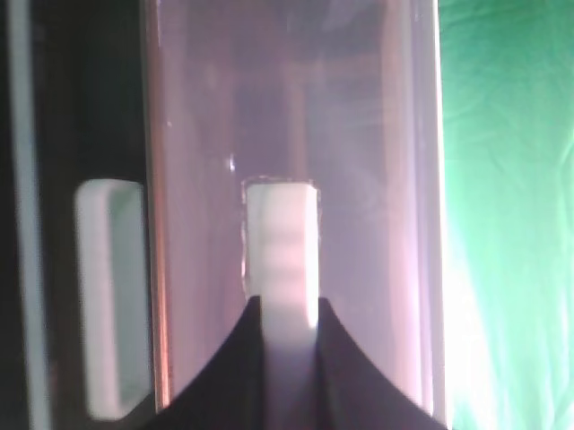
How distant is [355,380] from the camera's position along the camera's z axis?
3.06 inches

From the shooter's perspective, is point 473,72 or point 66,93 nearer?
point 66,93

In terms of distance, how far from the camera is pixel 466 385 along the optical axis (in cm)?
39.3

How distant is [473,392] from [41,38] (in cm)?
41.8

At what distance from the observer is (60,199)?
0.704ft

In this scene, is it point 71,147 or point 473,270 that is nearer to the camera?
point 71,147

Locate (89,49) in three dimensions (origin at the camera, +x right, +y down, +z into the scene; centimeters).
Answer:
(-9.8, -7.3, 21.8)

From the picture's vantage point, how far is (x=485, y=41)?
0.382 metres

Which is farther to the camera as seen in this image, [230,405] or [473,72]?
[473,72]

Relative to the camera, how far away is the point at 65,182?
21.5cm

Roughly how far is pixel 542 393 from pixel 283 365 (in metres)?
0.381

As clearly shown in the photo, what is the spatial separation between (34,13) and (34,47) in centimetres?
1.7

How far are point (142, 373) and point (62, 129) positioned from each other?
123 millimetres

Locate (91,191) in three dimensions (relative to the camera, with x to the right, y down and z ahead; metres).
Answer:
(-0.091, -0.003, 0.204)

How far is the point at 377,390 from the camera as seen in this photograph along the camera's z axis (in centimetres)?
7.5

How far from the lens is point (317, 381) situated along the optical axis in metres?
0.091

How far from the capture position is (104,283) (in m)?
0.203

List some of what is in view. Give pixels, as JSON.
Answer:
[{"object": "drawer", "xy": [359, 134]}]
